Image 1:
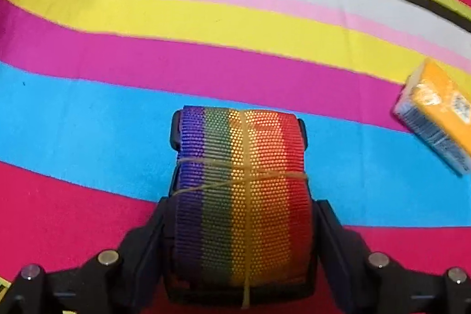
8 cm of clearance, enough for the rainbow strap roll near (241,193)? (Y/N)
Y
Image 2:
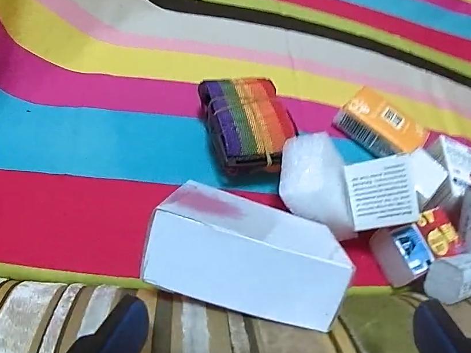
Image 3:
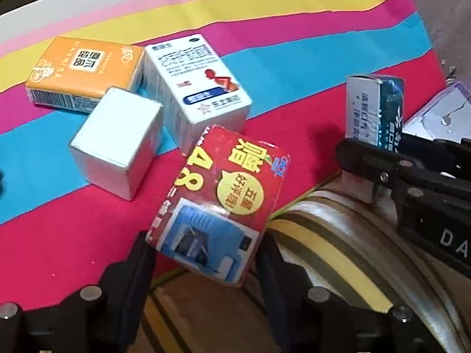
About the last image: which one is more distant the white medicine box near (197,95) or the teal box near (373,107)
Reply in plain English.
That's the white medicine box.
